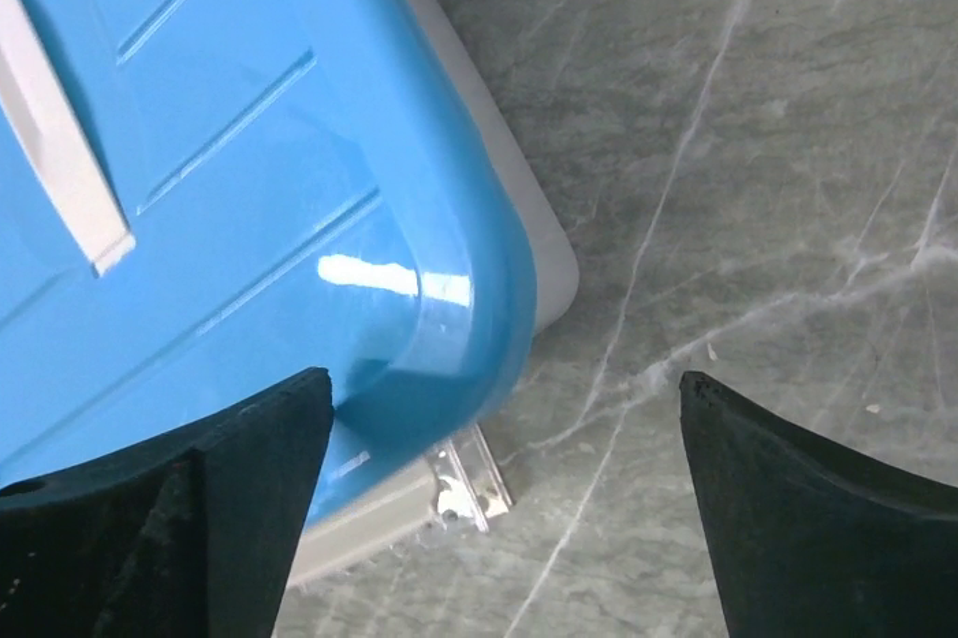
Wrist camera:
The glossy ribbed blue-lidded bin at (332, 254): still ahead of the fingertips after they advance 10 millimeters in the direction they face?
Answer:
yes
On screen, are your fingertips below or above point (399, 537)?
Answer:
above
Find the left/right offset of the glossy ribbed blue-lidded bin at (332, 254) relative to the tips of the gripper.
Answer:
45 millimeters left
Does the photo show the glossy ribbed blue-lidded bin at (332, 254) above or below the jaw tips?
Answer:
above
